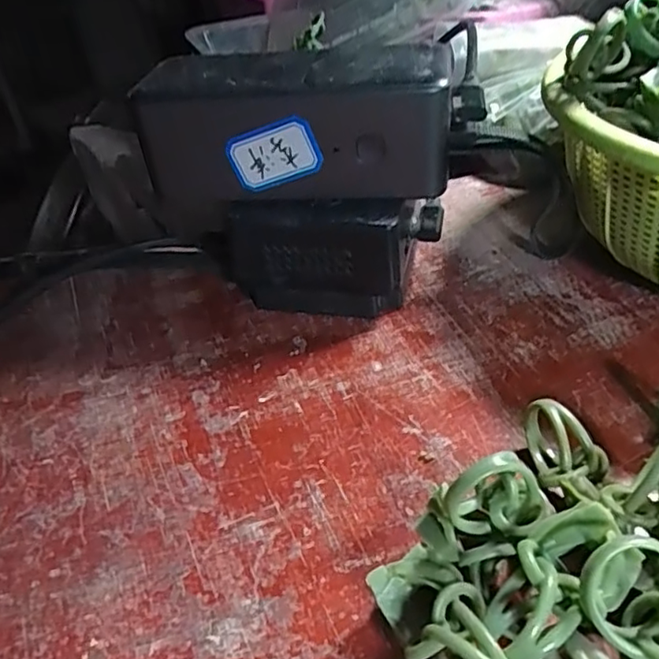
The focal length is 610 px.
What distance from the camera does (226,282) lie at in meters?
0.310

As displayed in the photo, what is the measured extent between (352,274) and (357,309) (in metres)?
0.019

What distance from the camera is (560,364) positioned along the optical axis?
0.246 metres

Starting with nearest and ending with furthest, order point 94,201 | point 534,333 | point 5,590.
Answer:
point 5,590 → point 534,333 → point 94,201

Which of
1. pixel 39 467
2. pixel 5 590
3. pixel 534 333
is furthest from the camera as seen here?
pixel 534 333

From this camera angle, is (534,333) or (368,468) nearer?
(368,468)

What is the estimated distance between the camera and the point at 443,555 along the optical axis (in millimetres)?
170

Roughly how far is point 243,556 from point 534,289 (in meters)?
0.179

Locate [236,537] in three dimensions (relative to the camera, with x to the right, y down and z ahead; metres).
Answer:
(-0.030, 0.067, 0.199)

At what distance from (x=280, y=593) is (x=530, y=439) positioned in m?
0.097

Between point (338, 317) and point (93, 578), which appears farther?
point (338, 317)

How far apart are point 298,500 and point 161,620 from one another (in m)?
0.055

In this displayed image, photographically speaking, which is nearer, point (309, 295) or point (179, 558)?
point (179, 558)

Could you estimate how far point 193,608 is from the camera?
0.597 ft

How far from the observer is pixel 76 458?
231mm

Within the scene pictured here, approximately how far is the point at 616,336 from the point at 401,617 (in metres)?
0.155

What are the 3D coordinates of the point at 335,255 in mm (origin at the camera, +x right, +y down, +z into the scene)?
(3, -32, 263)

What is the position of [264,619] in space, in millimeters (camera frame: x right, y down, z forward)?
(-19, 84, 177)

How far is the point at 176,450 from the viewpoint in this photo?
22.9 centimetres

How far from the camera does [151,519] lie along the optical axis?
0.207 meters

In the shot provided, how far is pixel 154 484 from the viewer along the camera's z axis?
21.9 centimetres

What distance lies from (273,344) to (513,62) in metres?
0.244

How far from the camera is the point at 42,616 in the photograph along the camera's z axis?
7.26 inches
